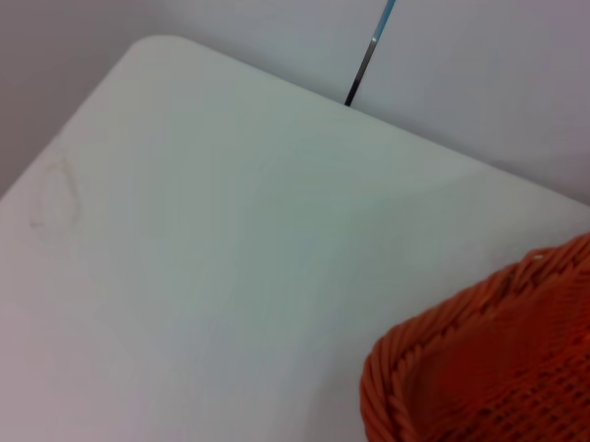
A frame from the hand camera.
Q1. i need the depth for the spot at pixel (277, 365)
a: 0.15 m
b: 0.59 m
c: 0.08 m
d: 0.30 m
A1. d: 0.30 m

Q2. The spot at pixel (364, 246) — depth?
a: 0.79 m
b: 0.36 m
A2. b: 0.36 m

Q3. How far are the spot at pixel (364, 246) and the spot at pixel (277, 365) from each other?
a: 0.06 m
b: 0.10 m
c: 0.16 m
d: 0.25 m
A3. b: 0.10 m

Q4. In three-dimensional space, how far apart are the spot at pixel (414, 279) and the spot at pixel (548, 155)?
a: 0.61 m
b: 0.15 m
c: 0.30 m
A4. b: 0.15 m

